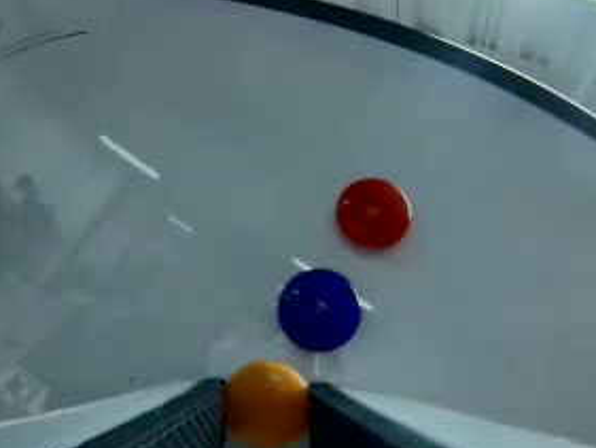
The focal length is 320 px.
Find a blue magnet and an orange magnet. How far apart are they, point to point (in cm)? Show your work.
Blue magnet: pixel (317, 308), depth ≈ 10.2 cm
Orange magnet: pixel (266, 402), depth ≈ 9.8 cm
Offset across the image ≈ 3.5 cm
Depth offset = 10.2 - 9.8 = 0.4 cm
Distance = √(offset across the image² + depth offset²) = √(3.5² + 0.4²) = 3.5 cm
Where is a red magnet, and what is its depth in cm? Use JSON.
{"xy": [374, 213], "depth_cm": 11.1}
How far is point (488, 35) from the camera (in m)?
1.031
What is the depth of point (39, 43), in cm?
20.6
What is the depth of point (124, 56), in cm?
17.7
